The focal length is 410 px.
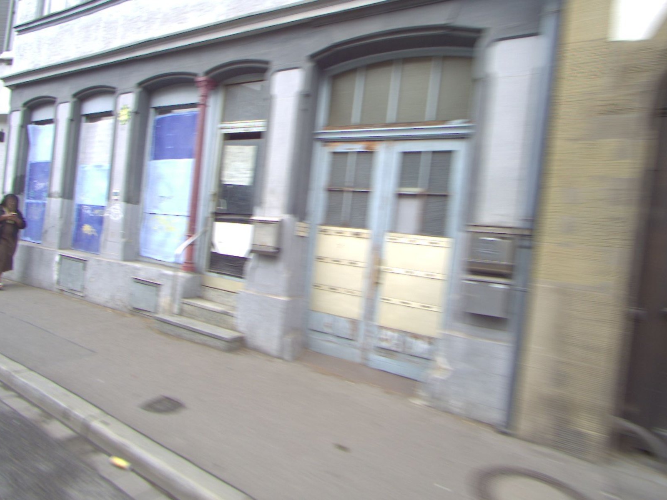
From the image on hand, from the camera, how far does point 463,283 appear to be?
365cm

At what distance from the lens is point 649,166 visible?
9.60 feet

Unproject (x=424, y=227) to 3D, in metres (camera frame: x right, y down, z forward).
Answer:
(0.94, -0.22, 4.23)

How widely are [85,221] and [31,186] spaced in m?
2.21

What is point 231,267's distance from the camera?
5.50 meters

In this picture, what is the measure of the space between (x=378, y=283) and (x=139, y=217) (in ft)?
13.7

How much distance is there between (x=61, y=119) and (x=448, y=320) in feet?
24.6

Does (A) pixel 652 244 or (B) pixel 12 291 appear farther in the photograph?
(B) pixel 12 291

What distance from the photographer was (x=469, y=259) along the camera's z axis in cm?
350

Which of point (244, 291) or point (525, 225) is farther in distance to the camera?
point (244, 291)

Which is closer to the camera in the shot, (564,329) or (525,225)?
(564,329)

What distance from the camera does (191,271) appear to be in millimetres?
5606

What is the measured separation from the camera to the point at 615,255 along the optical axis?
2938mm

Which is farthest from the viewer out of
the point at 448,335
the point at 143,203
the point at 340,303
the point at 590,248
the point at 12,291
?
the point at 12,291

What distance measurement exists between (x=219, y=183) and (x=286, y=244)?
1661 millimetres

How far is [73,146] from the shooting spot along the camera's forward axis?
7.35 metres

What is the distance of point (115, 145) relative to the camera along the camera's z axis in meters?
6.53

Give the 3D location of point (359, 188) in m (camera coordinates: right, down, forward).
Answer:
(0.30, -0.66, 4.66)

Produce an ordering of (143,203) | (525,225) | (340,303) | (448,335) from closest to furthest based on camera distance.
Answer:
(525,225) < (448,335) < (340,303) < (143,203)

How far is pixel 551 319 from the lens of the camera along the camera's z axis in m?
3.15

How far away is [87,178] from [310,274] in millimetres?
4936

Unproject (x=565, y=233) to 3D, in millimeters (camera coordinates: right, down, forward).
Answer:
(1769, -116, 3136)

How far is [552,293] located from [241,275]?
11.9 feet
